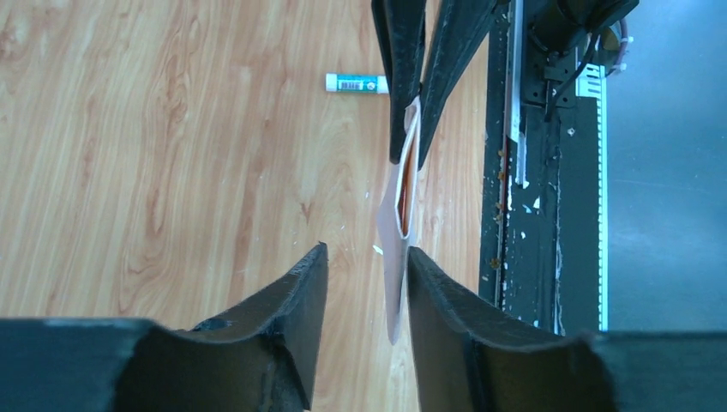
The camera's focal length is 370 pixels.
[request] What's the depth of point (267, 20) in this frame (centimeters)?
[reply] 44.8 centimeters, roughly.
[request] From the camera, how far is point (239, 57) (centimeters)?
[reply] I'd estimate 43.5 centimeters.
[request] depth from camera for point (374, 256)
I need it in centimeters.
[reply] 41.4 centimeters, roughly.
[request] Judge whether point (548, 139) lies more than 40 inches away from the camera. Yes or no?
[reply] no
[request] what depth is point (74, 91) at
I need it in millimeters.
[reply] About 406 millimeters from the camera.
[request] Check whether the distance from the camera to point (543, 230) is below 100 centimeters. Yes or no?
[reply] yes
